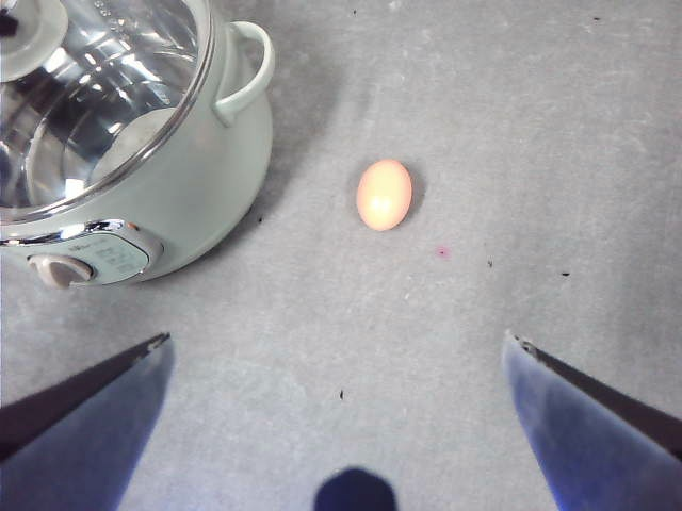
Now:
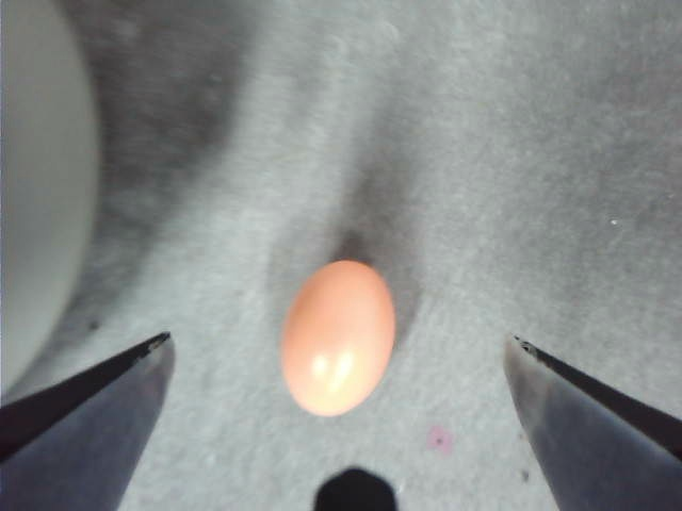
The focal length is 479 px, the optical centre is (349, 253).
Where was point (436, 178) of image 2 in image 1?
[428, 134]
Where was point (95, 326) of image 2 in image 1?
[261, 219]
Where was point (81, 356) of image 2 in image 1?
[253, 234]
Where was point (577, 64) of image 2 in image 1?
[491, 79]
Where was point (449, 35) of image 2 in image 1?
[428, 76]
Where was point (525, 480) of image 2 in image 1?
[491, 266]
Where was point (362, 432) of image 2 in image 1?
[400, 253]
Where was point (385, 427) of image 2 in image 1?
[412, 249]
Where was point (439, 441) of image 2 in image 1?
[441, 252]
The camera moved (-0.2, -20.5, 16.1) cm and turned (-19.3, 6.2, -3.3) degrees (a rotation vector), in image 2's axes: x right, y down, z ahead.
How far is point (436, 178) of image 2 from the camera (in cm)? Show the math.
In image 1: (428, 134)
Lens distortion: small
Without the rotation = (428, 134) rotated by (19.3, -6.2, 3.3) degrees = (396, -53)
Parallax in y = -53 − 178 = -231 px
Pixels from centre = -53 − 253 = -306 px
Depth = (focal length × move down − pixels from centre × move ahead) ÷ parallax = (479 × (-20.5) − (-306) × 16.1) ÷ (-231) = (-9819.5 − (-4926.6)) ÷ (-231) = -4892.9 ÷ (-231) = 21.2 cm
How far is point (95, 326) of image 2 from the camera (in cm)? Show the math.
In image 1: (261, 219)
Lens distortion: small
Without the rotation = (261, 219) rotated by (19.3, -6.2, 3.3) degrees = (202, 35)
Parallax in y = 35 − 326 = -291 px
Pixels from centre = 35 − 253 = -218 px
Depth = (focal length × move down − pixels from centre × move ahead) ÷ parallax = (479 × (-20.5) − (-218) × 16.1) ÷ (-291) = (-9819.5 − (-3509.8)) ÷ (-291) = -6309.7 ÷ (-291) = 21.7 cm
